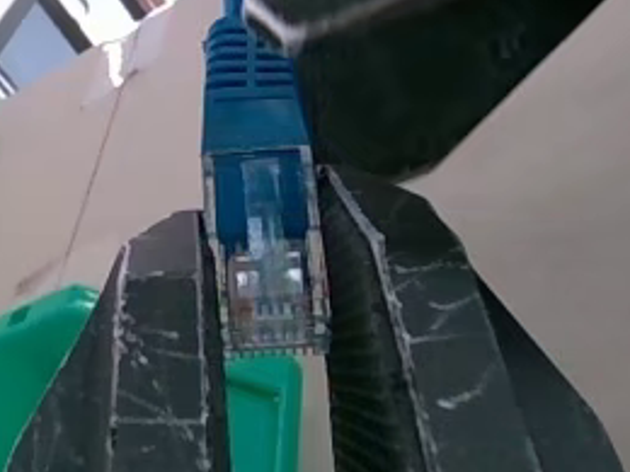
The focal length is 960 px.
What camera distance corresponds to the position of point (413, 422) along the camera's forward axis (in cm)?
6.4

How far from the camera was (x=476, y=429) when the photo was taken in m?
0.064

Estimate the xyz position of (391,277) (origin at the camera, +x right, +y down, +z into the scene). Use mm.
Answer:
(6, 3, 75)

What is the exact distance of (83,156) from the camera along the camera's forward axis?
0.552m

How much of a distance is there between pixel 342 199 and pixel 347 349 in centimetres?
1.6

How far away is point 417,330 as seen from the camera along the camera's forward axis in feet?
0.228

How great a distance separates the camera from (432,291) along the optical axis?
0.241 ft

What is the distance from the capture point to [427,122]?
4.00 inches

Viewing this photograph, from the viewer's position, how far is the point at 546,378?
0.223 feet

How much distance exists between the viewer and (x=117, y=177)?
0.501 metres

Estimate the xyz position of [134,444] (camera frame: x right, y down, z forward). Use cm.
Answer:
(-1.2, 1.3, 6.2)

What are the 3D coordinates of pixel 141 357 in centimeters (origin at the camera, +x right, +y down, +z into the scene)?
(-1.2, 0.9, 6.8)

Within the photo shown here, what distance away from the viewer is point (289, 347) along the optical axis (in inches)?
3.42
